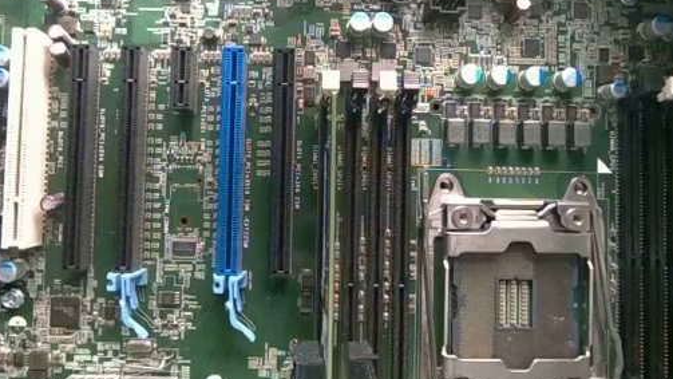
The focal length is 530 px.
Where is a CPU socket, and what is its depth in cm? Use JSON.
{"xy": [515, 292], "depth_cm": 21.5}
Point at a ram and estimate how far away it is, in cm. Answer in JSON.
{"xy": [327, 231], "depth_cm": 21.2}
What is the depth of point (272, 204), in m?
0.214
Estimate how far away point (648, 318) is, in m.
0.214
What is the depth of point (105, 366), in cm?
21.3
